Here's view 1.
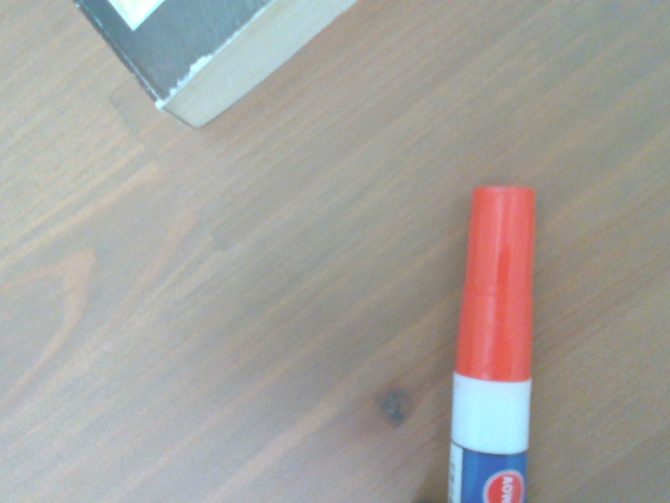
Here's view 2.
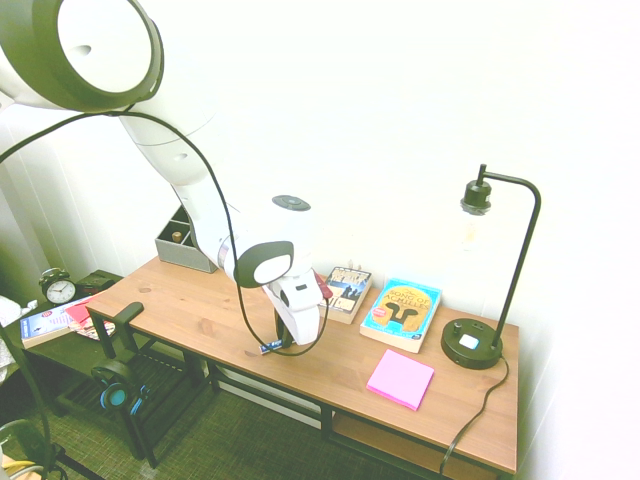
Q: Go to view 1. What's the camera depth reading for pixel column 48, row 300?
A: 0.148 meters
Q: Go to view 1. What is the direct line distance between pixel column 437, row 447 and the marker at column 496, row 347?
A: 0.032 meters
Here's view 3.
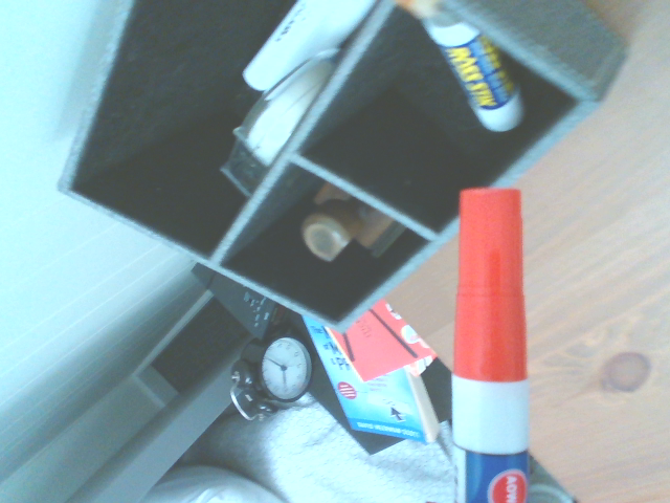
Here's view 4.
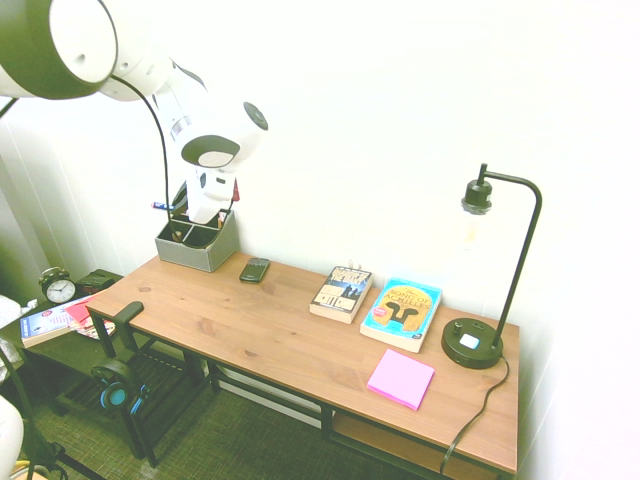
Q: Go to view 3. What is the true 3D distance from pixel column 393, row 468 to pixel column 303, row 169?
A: 0.829 meters
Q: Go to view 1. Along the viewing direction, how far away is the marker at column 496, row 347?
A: 0.125 meters
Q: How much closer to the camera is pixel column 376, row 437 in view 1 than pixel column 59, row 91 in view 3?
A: 0.147 meters
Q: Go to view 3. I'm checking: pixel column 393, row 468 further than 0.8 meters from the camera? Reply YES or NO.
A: YES
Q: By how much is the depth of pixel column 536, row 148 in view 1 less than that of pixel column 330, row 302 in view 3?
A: 0.203 meters
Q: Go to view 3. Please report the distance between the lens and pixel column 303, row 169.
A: 0.299 meters
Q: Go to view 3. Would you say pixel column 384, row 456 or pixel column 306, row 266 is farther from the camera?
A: Pixel column 384, row 456
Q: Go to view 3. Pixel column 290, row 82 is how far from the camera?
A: 0.291 meters
